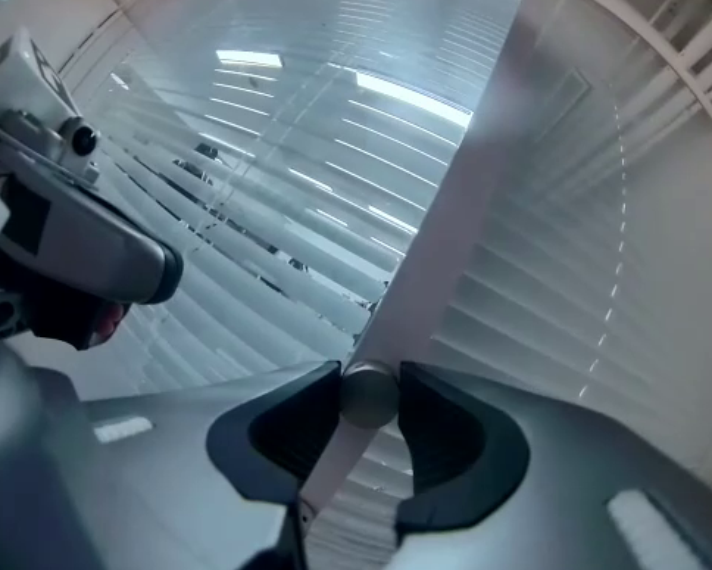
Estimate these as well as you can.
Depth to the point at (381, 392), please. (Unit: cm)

10.6

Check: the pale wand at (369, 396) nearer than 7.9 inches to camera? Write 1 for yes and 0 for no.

1

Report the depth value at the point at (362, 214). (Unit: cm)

15.6

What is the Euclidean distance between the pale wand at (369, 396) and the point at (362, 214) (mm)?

118

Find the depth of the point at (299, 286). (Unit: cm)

15.4

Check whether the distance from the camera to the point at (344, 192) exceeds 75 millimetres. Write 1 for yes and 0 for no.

1

